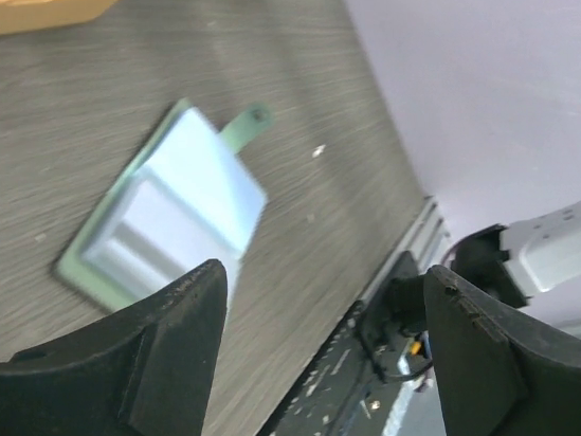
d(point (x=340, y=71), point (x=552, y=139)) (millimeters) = 338
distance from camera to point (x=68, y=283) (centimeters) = 24.0
